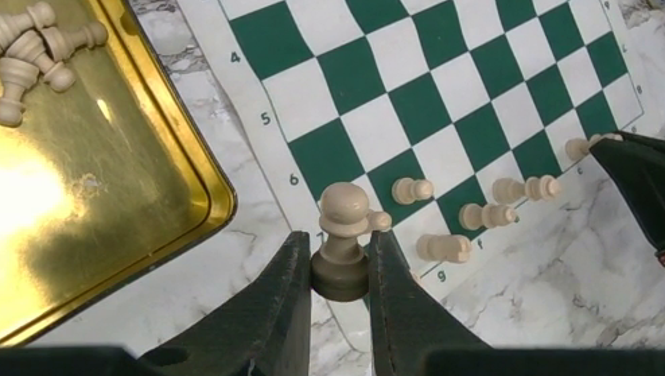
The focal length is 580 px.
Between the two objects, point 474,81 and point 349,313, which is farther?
point 474,81

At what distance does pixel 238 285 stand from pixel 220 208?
54mm

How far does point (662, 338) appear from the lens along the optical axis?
18.12 inches

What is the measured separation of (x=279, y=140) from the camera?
0.33 meters

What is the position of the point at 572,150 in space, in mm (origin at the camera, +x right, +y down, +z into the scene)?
(180, -28, 423)

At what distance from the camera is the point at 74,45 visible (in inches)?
10.80

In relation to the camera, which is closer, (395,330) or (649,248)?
(395,330)

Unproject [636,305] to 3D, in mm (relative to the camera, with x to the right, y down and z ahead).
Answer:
(241, 93, 448)

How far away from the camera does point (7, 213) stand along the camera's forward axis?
267 mm

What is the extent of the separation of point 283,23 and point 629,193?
0.821 feet

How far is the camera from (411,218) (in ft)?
1.18

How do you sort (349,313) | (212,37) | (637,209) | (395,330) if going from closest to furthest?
(395,330) → (212,37) → (349,313) → (637,209)

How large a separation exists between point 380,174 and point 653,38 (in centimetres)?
30.1

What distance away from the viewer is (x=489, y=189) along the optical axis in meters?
0.39

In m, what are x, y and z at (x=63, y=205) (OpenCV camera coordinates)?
(-0.124, 0.008, 0.277)

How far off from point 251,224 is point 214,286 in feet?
0.12

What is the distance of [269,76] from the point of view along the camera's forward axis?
324 millimetres

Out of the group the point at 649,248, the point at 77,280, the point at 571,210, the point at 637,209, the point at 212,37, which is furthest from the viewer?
the point at 649,248

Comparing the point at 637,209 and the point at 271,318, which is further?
the point at 637,209

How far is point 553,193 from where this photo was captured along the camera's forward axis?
347 mm

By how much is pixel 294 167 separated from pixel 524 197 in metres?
0.17

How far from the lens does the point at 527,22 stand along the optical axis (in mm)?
411

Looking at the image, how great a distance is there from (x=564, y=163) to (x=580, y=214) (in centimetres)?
4.1
